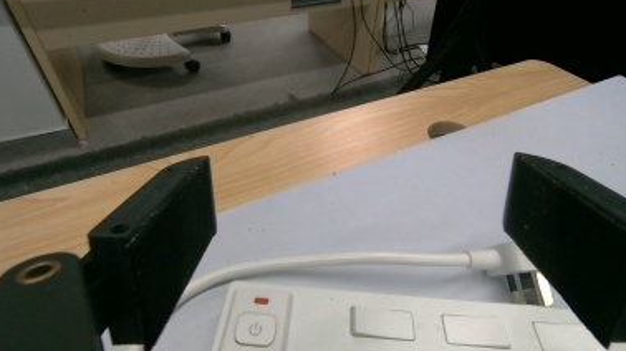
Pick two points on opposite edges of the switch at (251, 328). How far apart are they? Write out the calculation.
Physical span ≈ 1.8 cm
Edges: (236, 327), (276, 331)
Apparent span = √((276 − 236)² + (331 − 327)²) = 40 px
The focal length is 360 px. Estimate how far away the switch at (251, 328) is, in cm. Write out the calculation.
Distance = focal length × physical span ÷ apparent span = 360 × 1.8 ÷ 40 = 16.2 cm
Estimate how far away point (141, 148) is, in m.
1.248
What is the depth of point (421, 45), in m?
1.809
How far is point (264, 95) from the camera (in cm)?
153.4
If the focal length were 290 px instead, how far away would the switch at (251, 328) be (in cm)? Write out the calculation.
Distance = focal length × physical span ÷ apparent span = 290 × 1.8 ÷ 40 = 13.1 cm
